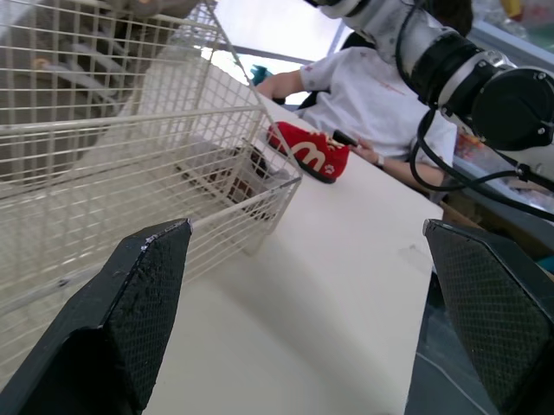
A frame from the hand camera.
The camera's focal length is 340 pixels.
### What distance separates the spot at pixel (x=106, y=48) from the camera in centimetres? Round it. Reply in plain English.
Estimated at 25 cm.

### Using depth, how far is the spot at pixel (x=326, y=400) from the spot at pixel (x=521, y=369) in centimetres? Round it. Reply in plain English.
~25 cm

### Work out whether the spot at pixel (x=494, y=119) or the person at pixel (x=363, y=96) is the more distant one. Reply in plain English.
I'd go with the person at pixel (x=363, y=96).

